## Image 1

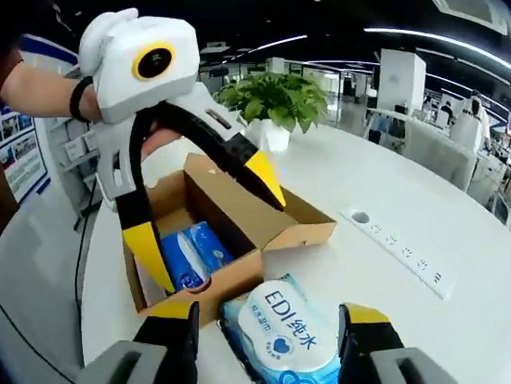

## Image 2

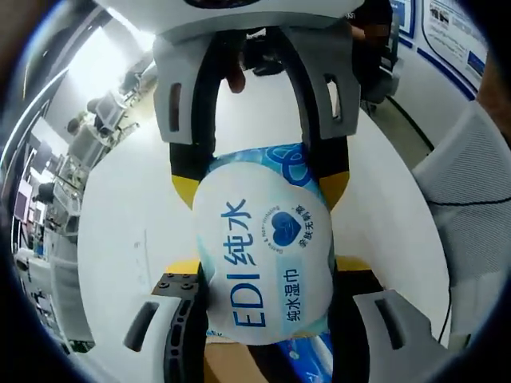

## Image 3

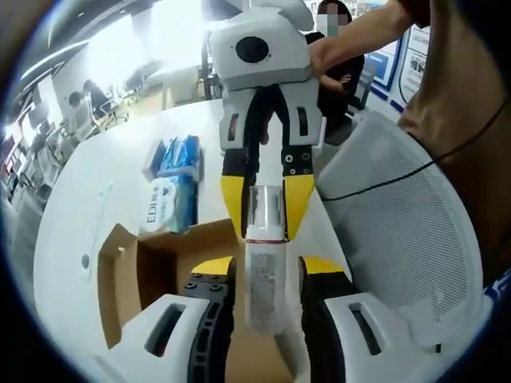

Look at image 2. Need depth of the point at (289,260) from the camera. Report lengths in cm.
Looks like 7.4 cm.
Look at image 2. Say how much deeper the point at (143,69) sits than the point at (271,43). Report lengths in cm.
About 235.1 cm further away.
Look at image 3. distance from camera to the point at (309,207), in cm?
I'd estimate 33.8 cm.
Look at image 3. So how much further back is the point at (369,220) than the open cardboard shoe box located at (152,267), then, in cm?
Looks like 7.2 cm.
